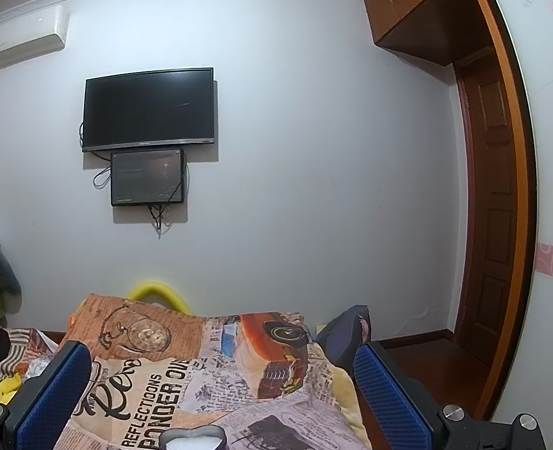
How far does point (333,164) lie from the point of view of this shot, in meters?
Around 1.78 m
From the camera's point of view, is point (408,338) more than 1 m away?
Yes
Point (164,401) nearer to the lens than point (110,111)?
Yes
